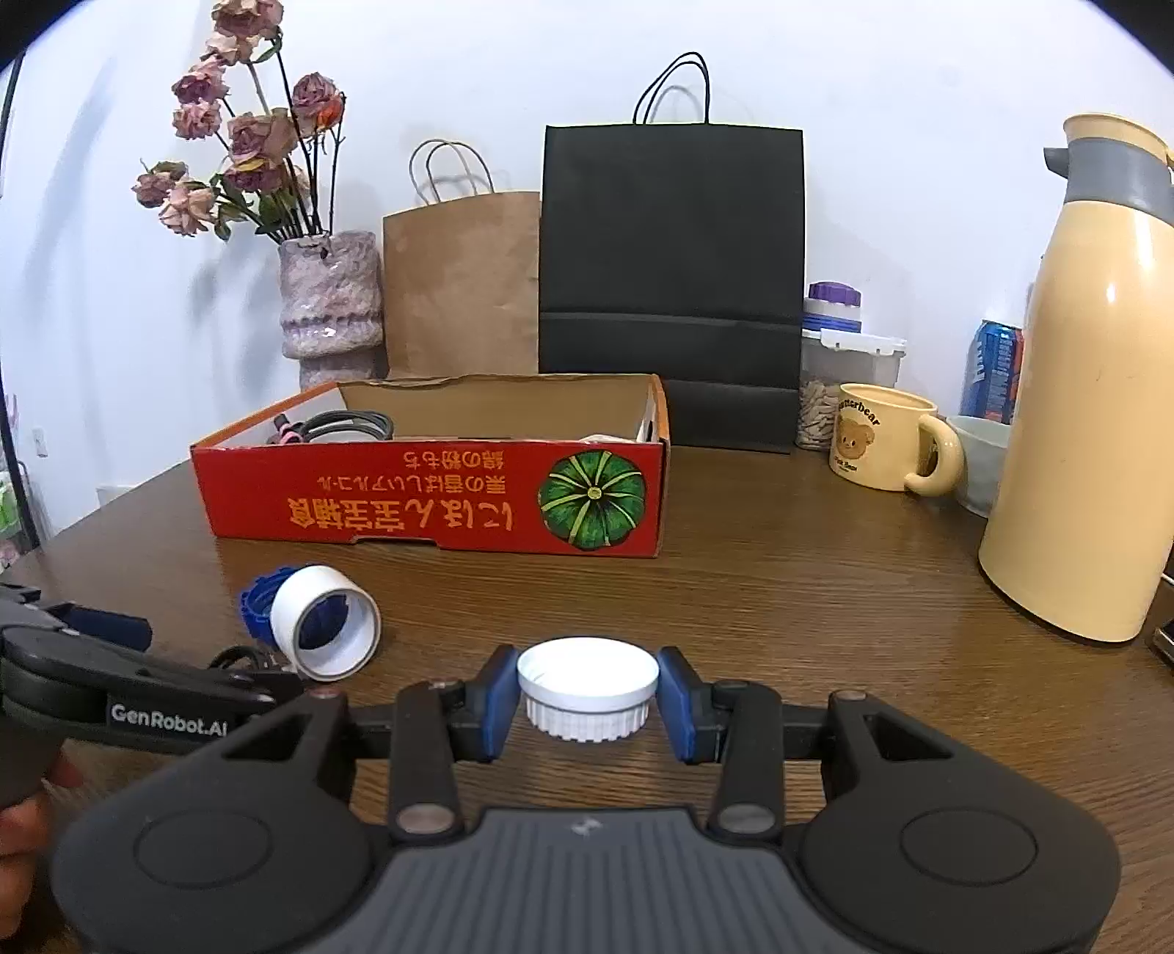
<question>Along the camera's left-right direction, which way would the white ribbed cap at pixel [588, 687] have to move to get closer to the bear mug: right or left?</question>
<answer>right</answer>
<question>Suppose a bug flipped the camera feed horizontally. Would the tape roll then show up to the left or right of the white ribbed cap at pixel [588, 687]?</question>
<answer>right</answer>
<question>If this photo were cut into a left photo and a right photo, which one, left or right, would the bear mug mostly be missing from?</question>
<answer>left</answer>
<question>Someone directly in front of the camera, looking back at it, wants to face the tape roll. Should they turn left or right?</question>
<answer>right</answer>
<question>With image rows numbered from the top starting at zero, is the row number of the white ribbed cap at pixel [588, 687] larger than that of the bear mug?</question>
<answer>yes</answer>
